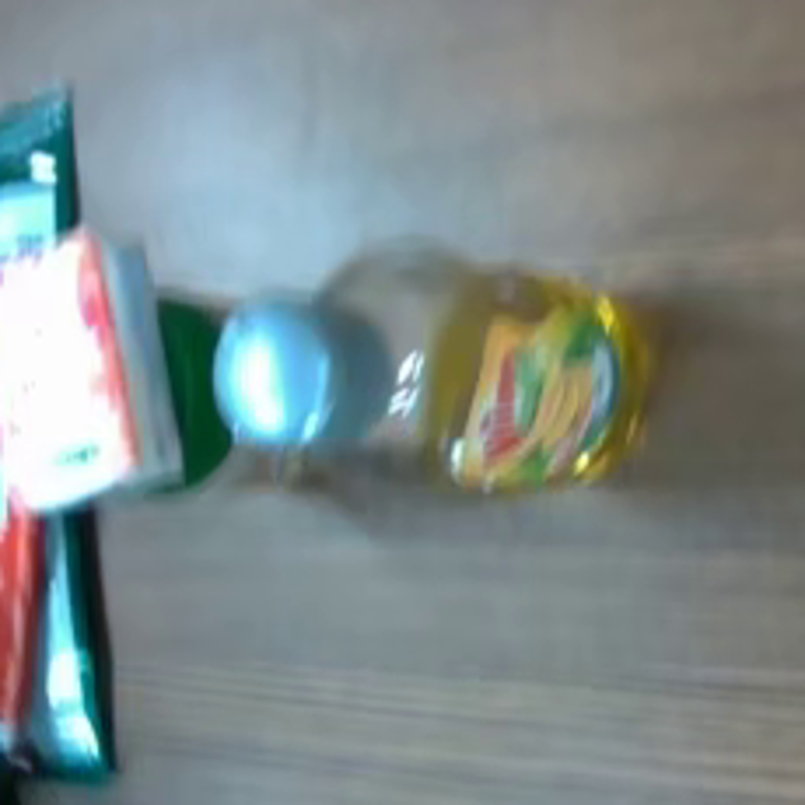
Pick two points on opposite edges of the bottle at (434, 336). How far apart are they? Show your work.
Physical size ≈ 5.3 cm
Opposite edges: (421, 472), (443, 253)
Size in the image = √((443 − 421)² + (472 − 253)²) = 220 px
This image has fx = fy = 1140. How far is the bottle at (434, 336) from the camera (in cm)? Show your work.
Depth = focal length × physical size ÷ size in the image = 1140 × 5.3 ÷ 220 = 27.5 cm
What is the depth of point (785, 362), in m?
0.339
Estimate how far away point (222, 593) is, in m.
0.437
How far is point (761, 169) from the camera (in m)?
0.344
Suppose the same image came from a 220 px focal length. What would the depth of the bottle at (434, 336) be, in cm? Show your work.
Depth = focal length × physical size ÷ size in the image = 220 × 5.3 ÷ 220 = 5.3 cm
